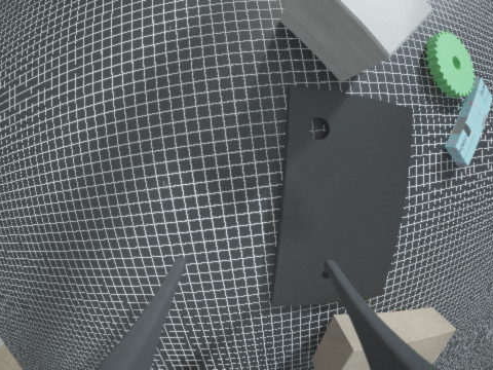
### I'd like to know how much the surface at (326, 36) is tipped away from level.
90 deg

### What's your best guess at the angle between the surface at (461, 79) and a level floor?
0 deg

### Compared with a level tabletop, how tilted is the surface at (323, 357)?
90 deg

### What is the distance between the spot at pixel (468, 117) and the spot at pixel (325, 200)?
0.156 meters

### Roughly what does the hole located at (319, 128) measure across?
0.014 meters

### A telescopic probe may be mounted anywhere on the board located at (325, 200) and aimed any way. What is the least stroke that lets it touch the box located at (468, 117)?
0.049 meters

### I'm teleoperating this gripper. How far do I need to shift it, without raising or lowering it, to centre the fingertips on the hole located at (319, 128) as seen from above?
0.086 meters

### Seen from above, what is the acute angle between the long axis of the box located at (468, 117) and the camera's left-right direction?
54 deg

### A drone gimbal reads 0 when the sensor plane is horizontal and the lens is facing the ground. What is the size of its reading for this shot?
10 deg

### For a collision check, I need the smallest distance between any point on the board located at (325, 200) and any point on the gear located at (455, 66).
0.046 meters

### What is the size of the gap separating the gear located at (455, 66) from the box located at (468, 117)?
0.006 meters

